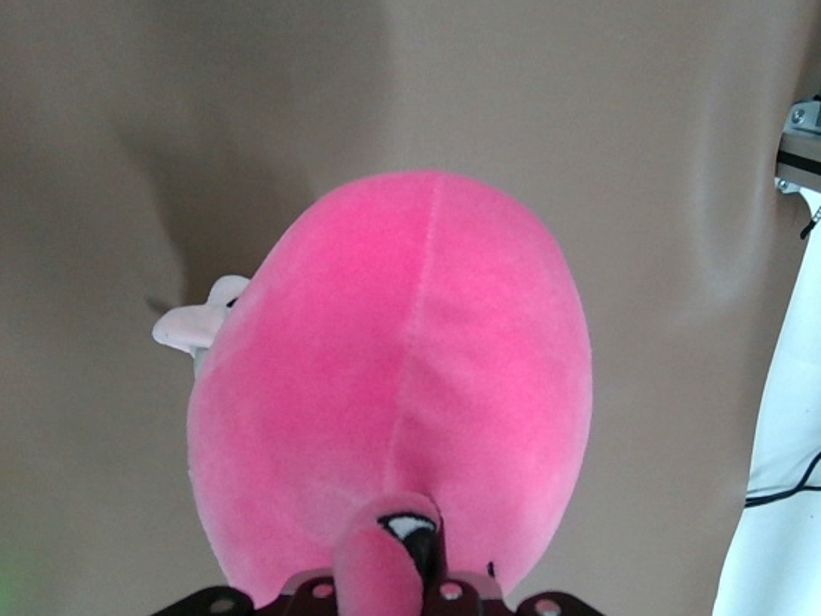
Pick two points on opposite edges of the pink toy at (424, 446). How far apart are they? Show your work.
True span ≈ 12.0 cm
Edge pixels: (253, 279), (537, 556)
Span in the image = √((537 − 253)² + (556 − 279)²) = 397 px
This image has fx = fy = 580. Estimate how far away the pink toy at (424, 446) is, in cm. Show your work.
Distance = focal length × true span ÷ span in the image = 580 × 12.0 ÷ 397 = 17.5 cm
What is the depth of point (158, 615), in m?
0.110
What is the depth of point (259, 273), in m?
0.186
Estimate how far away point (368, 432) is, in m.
0.154
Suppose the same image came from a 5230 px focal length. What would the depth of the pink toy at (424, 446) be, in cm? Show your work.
Distance = focal length × true span ÷ span in the image = 5230 × 12.0 ÷ 397 = 158.1 cm
